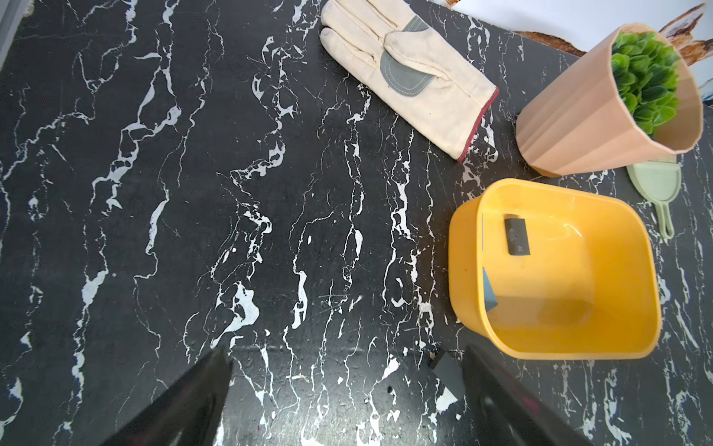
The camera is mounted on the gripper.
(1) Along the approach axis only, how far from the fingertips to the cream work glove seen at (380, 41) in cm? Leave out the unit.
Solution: 31.1
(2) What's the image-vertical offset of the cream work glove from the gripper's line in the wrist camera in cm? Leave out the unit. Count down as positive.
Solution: -13.2
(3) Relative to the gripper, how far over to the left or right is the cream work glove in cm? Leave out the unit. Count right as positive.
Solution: +3.9
